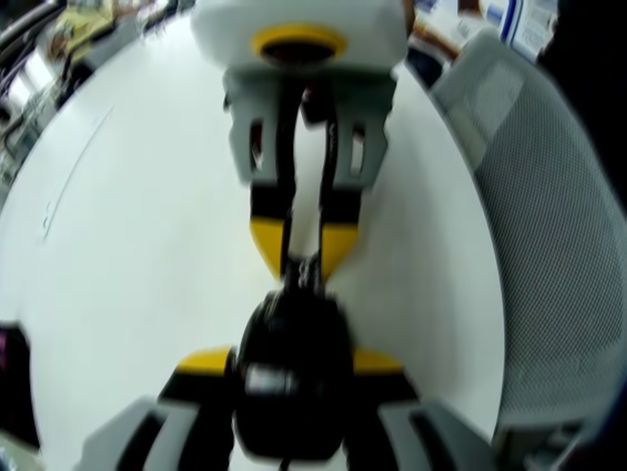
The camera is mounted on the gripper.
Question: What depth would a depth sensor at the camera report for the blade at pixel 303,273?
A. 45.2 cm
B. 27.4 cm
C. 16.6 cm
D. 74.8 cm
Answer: C. 16.6 cm

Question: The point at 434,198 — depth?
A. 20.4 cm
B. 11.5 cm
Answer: A. 20.4 cm

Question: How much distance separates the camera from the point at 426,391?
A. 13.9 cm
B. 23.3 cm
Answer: A. 13.9 cm

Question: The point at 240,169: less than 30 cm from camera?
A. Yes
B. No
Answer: A. Yes

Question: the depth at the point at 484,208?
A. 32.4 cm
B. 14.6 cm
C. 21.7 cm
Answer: C. 21.7 cm

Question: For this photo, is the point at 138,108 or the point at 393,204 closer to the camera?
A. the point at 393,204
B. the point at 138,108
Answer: A. the point at 393,204

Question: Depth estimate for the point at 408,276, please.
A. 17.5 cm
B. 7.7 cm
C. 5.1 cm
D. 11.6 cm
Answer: A. 17.5 cm

